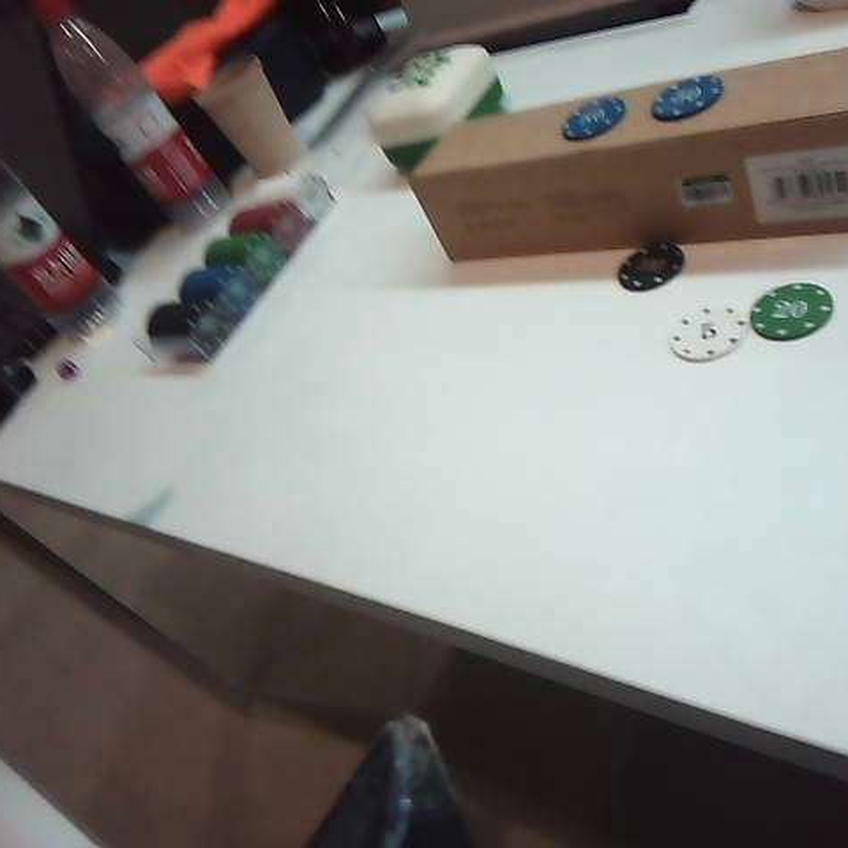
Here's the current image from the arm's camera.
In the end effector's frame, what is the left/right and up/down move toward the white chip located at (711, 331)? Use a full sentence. To line the gripper up with the white chip located at (711, 331) in its own frame, it should move 0.12 meters to the right and 0.09 meters down.
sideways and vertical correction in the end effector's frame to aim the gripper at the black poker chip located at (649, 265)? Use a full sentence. The alignment correction needed for the black poker chip located at (649, 265) in the end effector's frame is 0.10 meters to the right and 0.09 meters down.
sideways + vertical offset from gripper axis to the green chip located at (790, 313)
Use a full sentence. The alignment correction needed for the green chip located at (790, 313) in the gripper frame is 0.15 meters to the right and 0.08 meters down.
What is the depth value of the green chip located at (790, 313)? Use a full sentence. The green chip located at (790, 313) lies at roughly 0.39 meters from the camera.
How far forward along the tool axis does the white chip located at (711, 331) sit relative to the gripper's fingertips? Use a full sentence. Counting only the direction the gripper points, the white chip located at (711, 331) is ahead of the jaw tips by 0.31 meters.
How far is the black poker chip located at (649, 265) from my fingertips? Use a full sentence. Measured from the fingertips, the black poker chip located at (649, 265) is 0.41 meters away.
